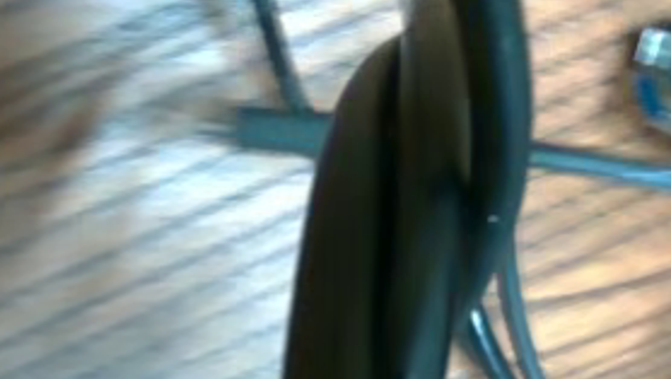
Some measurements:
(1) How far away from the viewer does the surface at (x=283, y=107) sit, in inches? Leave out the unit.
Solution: 5.6
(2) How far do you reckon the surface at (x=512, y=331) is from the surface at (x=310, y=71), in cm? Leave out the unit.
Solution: 7.3
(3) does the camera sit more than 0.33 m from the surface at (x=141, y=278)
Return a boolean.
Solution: False
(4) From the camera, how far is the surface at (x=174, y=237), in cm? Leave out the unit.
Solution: 14.0
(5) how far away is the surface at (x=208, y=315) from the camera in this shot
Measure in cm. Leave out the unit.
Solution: 14.5
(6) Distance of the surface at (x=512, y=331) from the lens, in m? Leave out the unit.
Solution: 0.171
